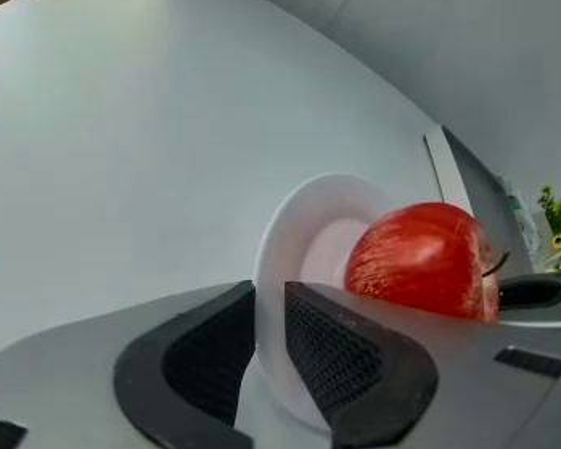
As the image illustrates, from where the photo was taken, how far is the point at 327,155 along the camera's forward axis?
0.205 m

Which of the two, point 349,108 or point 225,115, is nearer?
point 225,115

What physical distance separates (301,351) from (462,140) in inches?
30.08

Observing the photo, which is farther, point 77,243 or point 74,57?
point 74,57

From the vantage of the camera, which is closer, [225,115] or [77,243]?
[77,243]

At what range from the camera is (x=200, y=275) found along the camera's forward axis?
0.386ft

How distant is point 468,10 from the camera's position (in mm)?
308

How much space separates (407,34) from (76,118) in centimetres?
59.4

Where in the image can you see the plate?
(301, 227)

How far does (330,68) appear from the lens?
29.4cm

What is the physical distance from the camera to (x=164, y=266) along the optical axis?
11.0 centimetres

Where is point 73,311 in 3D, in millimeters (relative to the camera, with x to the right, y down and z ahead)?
(-84, 41, 82)

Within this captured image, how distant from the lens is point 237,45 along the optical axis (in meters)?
0.208

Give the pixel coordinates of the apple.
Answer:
(423,261)

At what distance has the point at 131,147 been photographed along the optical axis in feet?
0.389

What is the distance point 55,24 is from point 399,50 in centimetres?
59.8

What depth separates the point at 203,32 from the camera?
0.190m

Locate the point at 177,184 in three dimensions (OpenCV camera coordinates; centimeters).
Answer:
(-5.7, -2.1, 12.7)

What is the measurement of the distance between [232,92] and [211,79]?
2.1 cm
